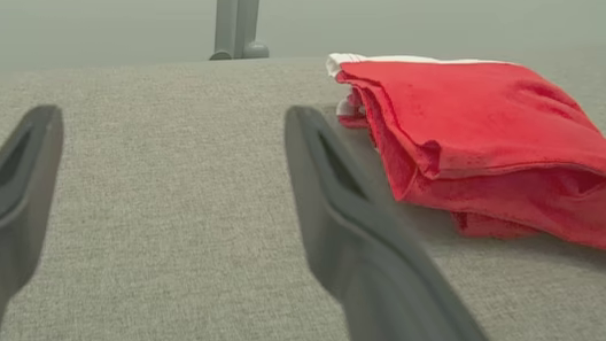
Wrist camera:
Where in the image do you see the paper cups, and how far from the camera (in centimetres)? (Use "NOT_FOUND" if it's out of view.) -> NOT_FOUND
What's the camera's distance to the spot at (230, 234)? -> about 29.8 cm
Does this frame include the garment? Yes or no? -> yes
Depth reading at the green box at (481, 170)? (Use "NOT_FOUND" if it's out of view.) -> NOT_FOUND
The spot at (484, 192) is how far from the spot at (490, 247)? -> about 3.8 cm
